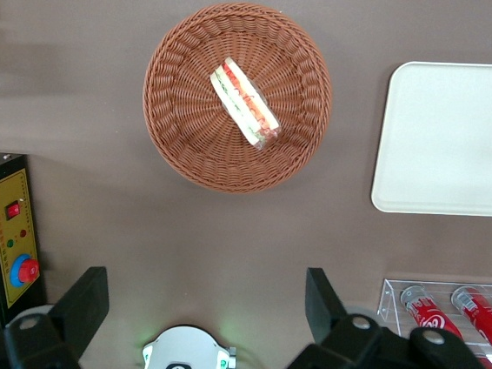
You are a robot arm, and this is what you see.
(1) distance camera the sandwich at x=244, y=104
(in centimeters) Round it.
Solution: It's about 48 cm away.
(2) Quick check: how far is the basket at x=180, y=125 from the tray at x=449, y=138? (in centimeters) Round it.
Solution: Roughly 47 cm.
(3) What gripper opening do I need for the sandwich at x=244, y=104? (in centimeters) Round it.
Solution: I'd say 5 cm.
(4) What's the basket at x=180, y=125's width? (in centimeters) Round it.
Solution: I'd put it at 29 cm.
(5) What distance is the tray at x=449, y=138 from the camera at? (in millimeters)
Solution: Its depth is about 580 mm.
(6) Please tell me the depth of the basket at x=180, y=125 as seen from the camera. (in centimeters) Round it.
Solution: Roughly 58 cm from the viewpoint.
